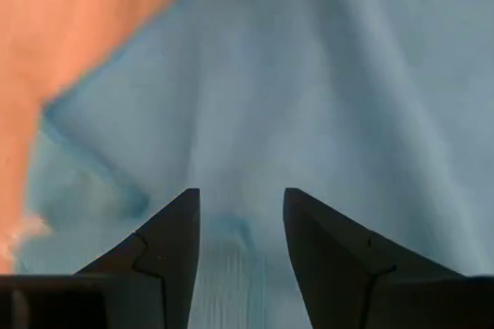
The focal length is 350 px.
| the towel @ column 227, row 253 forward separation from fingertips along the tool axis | 3.7cm |
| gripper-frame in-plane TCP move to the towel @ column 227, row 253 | 0.5cm to the left, 4.9cm down |
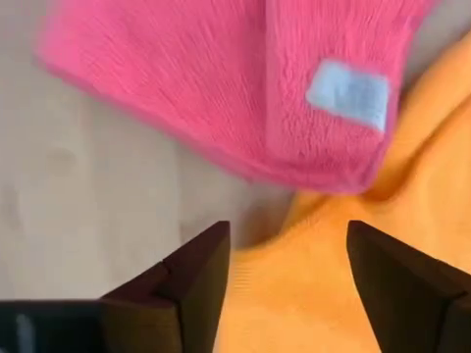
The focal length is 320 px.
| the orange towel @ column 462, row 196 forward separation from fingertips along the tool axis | 3.9cm |
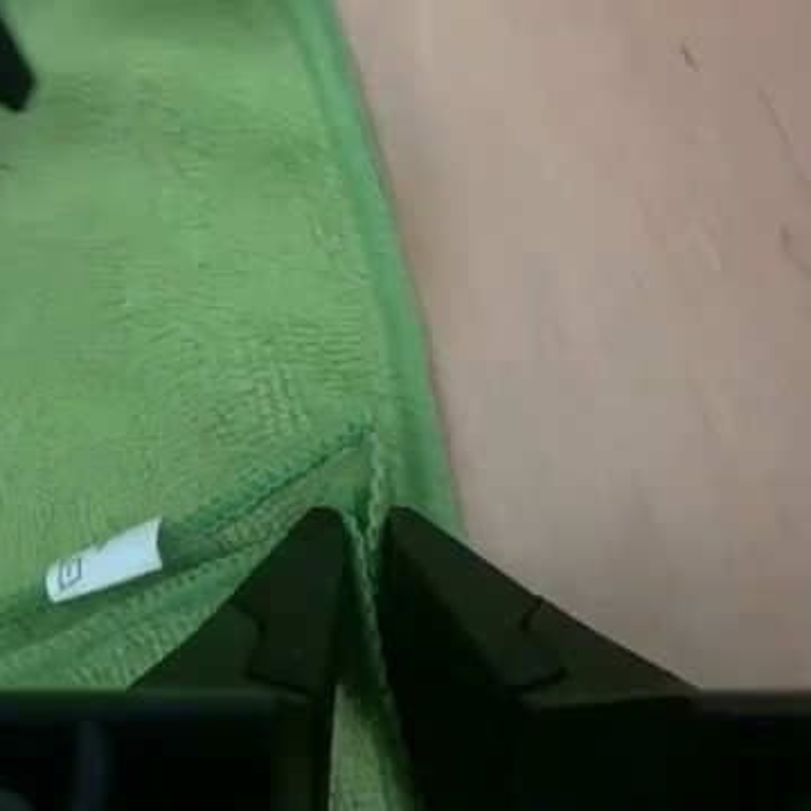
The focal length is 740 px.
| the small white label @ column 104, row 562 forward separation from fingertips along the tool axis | 1.5cm |
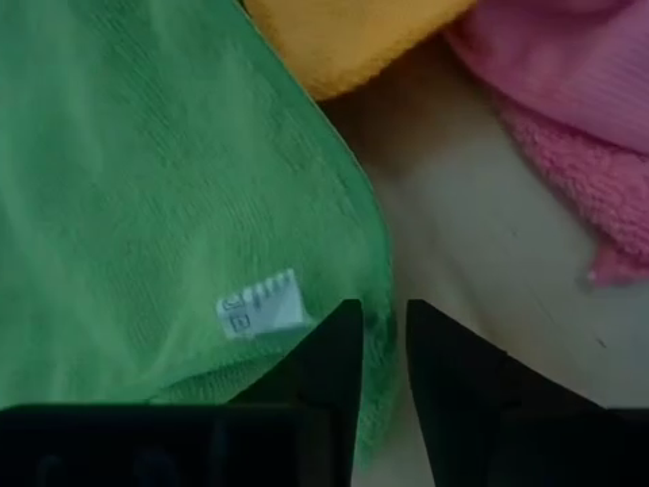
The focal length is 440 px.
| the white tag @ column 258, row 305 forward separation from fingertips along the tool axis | 1.0cm |
